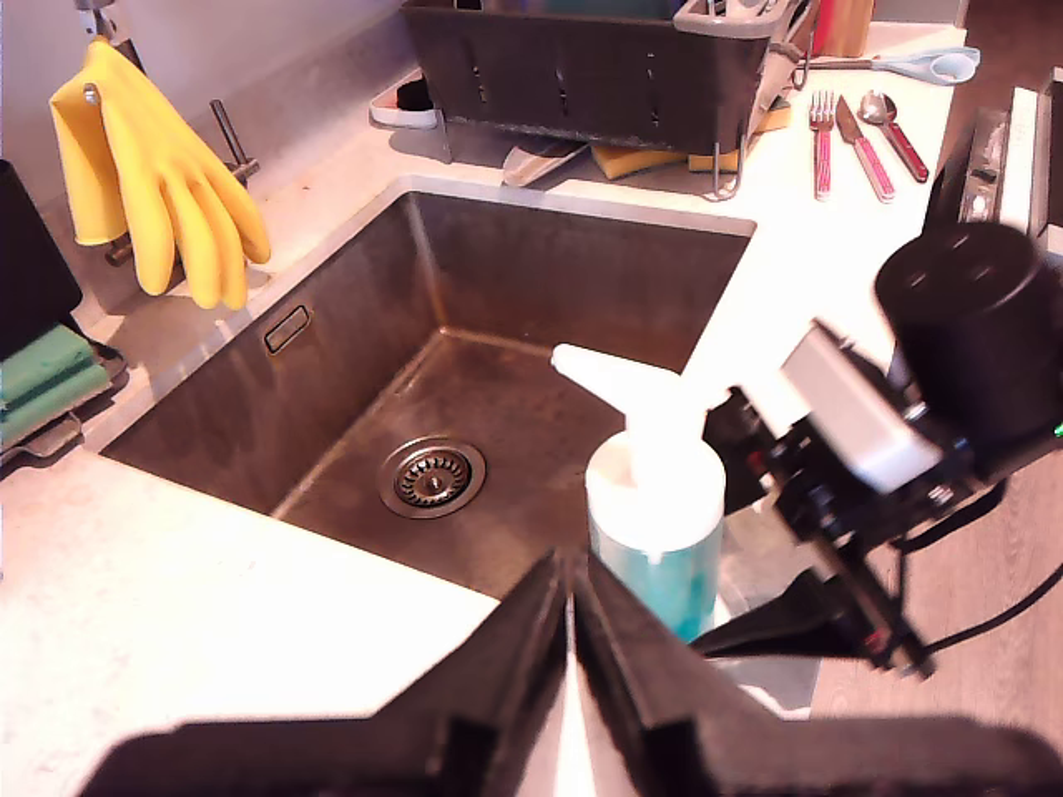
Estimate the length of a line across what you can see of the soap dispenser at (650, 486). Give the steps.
Actual span ≈ 5.9 cm
Edges: (588, 500), (723, 471)
Span in pixels = √((723 - 588)² + (500 - 471)²) = 138 px
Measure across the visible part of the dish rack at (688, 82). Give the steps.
Actual span ≈ 33.6 cm
Edges: (434, 99), (773, 99)
Span in pixels = 773 - 434 = 339 px
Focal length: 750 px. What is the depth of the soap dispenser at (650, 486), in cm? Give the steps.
Depth = focal length × actual span / span in pixels = 750 × 5.9 / 138 = 32.1 cm
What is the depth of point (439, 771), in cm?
5.3
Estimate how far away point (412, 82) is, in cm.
93.5
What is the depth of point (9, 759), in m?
0.377
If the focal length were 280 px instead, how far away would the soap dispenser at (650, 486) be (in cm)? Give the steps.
Depth = focal length × actual span / span in pixels = 280 × 5.9 / 138 = 12.0 cm
